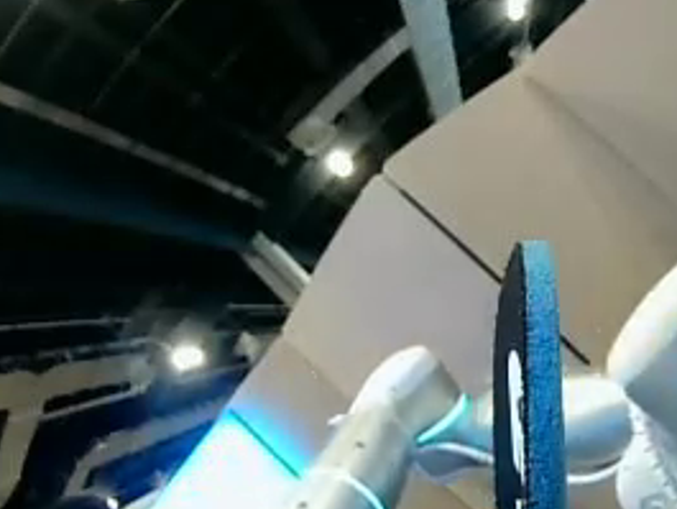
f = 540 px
which farther the spot at 599,54 or the spot at 223,420	The spot at 223,420.
depth to the spot at 261,144	6.27 meters.
the spot at 215,272 distance to camera	6.84 meters.
the spot at 637,369 distance to camera	0.20 meters.
the spot at 164,101 distance from lens	4.94 meters.
3D dist the spot at 223,420 to the spot at 637,297	1.59 meters.
camera range to the spot at 637,297	1.53 meters.
